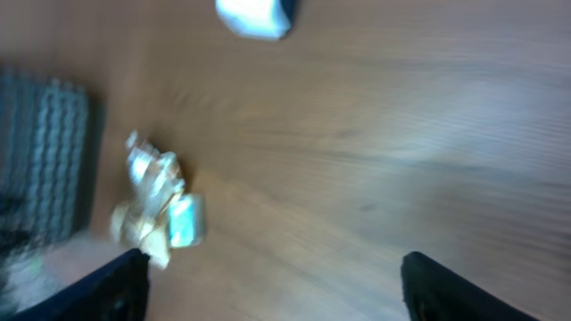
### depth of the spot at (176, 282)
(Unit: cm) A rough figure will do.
About 52 centimeters

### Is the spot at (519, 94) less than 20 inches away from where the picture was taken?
Yes

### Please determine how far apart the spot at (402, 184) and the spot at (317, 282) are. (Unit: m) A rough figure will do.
About 0.17 meters

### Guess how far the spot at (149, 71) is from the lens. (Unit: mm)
About 560 millimeters

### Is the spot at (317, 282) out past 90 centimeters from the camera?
No

